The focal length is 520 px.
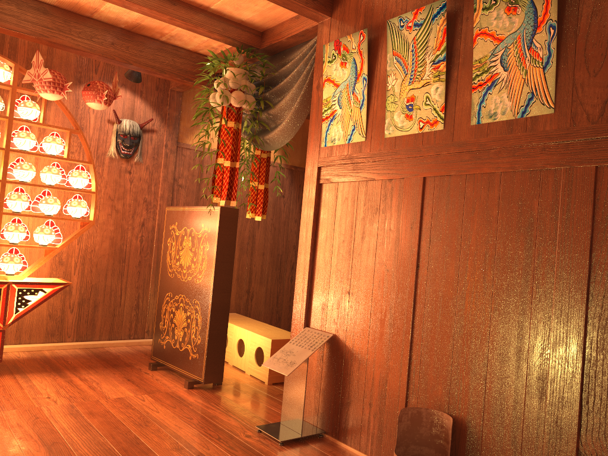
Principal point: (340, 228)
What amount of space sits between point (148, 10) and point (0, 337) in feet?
7.77

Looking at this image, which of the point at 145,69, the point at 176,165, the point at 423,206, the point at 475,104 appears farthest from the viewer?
the point at 176,165

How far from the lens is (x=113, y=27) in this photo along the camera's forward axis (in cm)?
388

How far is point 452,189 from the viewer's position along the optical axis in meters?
2.38

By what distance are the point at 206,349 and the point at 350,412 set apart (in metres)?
1.24

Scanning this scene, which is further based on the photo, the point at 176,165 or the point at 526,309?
the point at 176,165

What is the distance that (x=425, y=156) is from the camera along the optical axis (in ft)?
8.20

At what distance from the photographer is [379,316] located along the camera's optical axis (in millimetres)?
2649

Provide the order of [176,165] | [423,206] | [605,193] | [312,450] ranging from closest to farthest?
[605,193]
[423,206]
[312,450]
[176,165]

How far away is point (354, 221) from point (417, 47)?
945 millimetres

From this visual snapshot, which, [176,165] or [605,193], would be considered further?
[176,165]

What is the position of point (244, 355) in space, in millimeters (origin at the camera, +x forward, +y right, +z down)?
(4140, -756, 1009)

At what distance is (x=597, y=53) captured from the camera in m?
1.90

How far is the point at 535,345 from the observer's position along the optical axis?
2005mm

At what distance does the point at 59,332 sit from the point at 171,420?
2090 millimetres

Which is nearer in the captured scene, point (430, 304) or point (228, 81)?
point (430, 304)

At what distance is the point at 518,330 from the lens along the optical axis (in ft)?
6.78

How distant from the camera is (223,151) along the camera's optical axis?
147 inches

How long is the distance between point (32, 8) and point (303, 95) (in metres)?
1.95

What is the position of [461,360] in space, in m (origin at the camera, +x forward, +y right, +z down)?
(2.26, 0.52, 0.57)

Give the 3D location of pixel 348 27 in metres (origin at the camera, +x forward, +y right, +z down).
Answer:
(3.01, 0.04, -1.15)

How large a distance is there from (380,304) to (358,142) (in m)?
0.89

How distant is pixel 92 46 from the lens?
3790 millimetres
